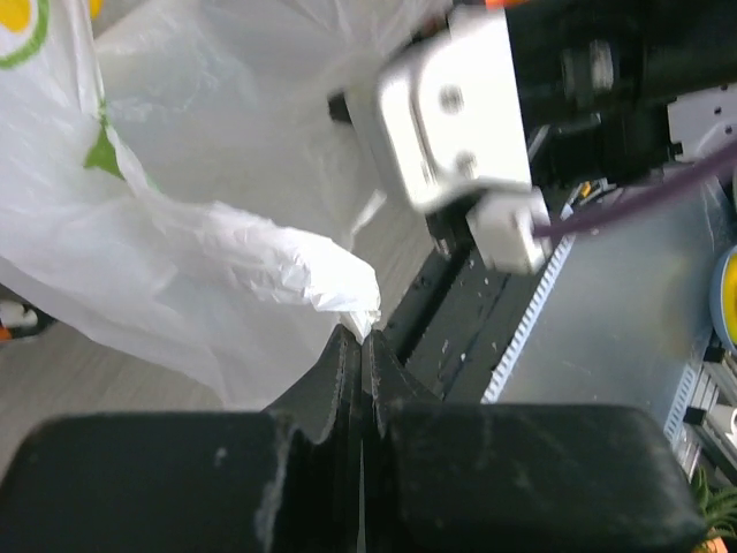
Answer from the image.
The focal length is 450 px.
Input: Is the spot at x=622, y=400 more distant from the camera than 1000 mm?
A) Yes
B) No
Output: B) No
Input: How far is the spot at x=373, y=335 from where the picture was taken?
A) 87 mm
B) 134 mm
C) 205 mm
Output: B) 134 mm
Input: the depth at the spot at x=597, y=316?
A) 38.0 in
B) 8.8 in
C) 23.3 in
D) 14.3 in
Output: C) 23.3 in
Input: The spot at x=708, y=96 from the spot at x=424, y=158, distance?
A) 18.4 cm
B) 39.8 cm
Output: B) 39.8 cm
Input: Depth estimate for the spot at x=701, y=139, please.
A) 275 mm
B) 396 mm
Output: B) 396 mm
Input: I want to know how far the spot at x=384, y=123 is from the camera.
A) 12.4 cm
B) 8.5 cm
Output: A) 12.4 cm
